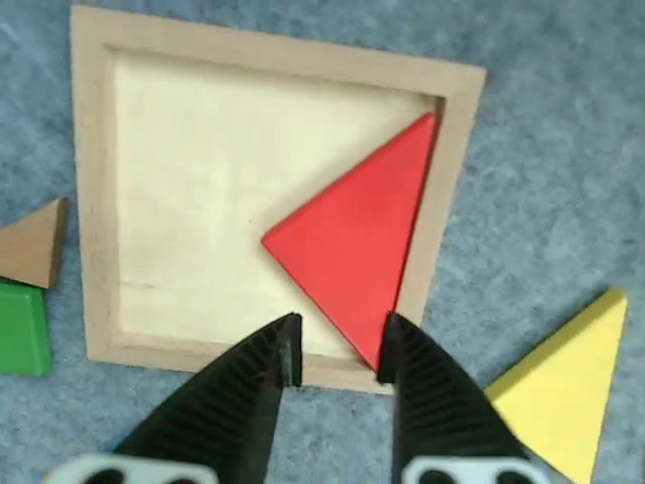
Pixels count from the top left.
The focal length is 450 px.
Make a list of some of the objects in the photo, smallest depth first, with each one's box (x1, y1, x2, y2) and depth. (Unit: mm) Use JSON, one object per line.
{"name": "square wooden tray", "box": [72, 6, 485, 392], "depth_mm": 145}
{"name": "brown triangle block", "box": [0, 198, 67, 288], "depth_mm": 152}
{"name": "red triangle block", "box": [262, 114, 435, 368], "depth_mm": 152}
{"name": "green block", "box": [0, 283, 51, 376], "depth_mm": 164}
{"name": "yellow triangle block", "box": [486, 288, 627, 484], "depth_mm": 174}

